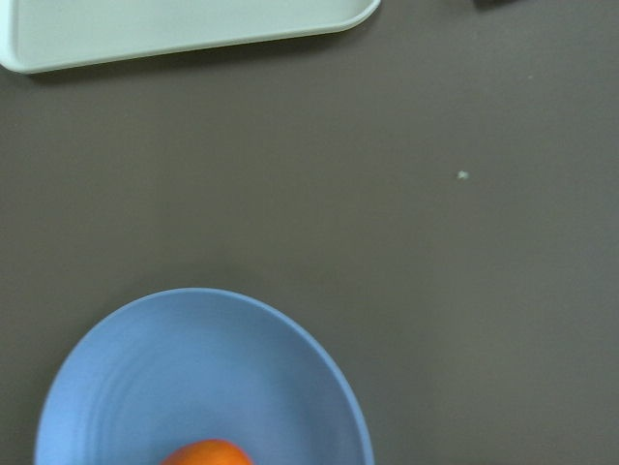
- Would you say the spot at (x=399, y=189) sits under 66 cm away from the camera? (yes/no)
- yes
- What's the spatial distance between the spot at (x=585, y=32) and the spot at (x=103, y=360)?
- about 36.9 cm
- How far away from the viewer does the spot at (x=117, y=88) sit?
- about 33.3 cm
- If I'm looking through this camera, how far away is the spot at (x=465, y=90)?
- about 28.1 cm
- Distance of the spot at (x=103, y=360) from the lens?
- about 30.2 cm
